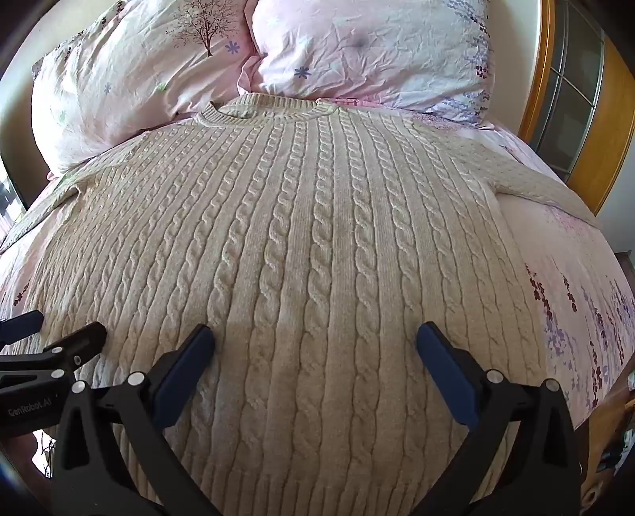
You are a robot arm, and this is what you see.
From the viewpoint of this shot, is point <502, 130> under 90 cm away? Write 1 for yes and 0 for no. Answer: 1
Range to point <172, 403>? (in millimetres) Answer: Approximately 58 mm
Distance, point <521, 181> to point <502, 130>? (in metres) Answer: Approximately 0.257 m
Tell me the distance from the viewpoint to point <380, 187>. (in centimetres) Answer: Approximately 17.6 cm
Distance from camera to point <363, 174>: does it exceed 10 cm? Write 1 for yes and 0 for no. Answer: 1
